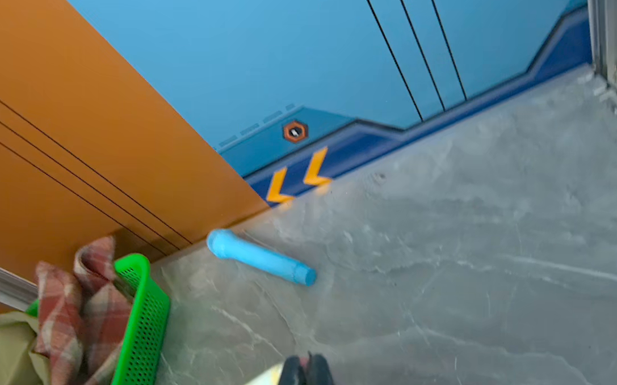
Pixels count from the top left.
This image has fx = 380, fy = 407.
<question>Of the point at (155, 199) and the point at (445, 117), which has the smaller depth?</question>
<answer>The nearer one is the point at (445, 117).</answer>
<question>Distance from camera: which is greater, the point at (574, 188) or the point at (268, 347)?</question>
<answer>The point at (268, 347), it's more distant.</answer>
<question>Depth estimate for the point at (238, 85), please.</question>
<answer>55.6 cm, roughly.</answer>
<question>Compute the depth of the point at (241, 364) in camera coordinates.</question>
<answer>It's about 57.6 cm away.</answer>
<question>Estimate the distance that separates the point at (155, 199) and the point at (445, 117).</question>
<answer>Straight line: 53.5 cm.</answer>
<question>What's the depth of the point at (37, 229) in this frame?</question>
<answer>The camera is 76.3 cm from the point at (37, 229).</answer>
